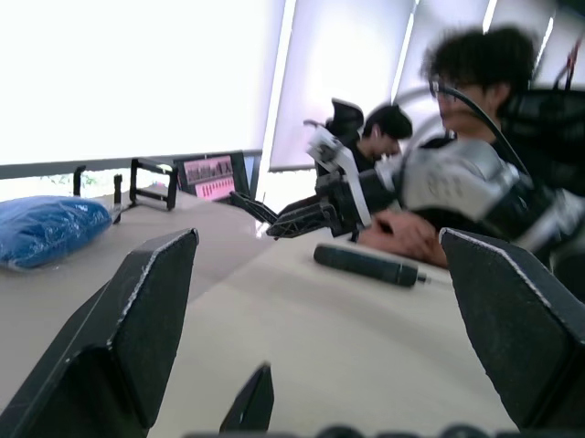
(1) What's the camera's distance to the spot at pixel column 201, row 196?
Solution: Approx. 102.8 centimetres
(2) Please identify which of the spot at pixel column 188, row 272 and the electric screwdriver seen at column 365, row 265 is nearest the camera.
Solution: The spot at pixel column 188, row 272
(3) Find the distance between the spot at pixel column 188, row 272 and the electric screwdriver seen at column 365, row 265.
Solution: Approx. 52.0 centimetres
